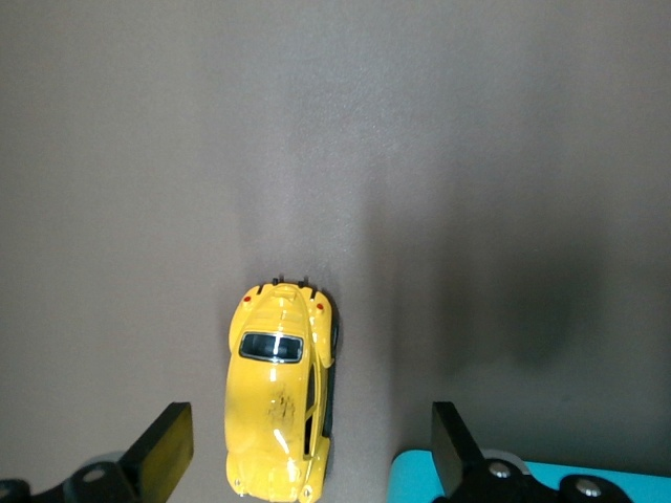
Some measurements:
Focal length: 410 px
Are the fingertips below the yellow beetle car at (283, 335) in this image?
Yes.
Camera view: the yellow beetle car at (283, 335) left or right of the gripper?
Left, I think.
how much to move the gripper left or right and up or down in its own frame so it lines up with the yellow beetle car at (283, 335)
You'd move 1.3 cm to the left and 2.9 cm up.
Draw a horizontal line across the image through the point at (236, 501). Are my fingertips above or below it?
The fingertips appear above the point at (236, 501) in the image.
